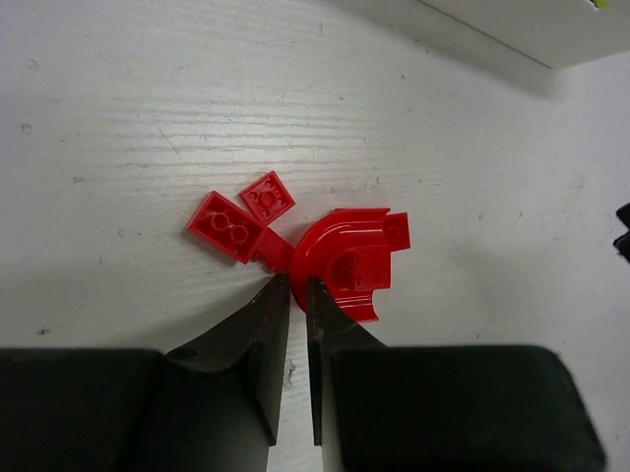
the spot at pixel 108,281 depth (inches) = 5.0
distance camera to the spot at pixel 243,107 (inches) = 5.7
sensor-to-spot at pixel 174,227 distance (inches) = 5.3
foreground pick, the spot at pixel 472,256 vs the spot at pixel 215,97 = spot at pixel 215,97
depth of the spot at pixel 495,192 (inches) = 8.2
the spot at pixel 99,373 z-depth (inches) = 1.3
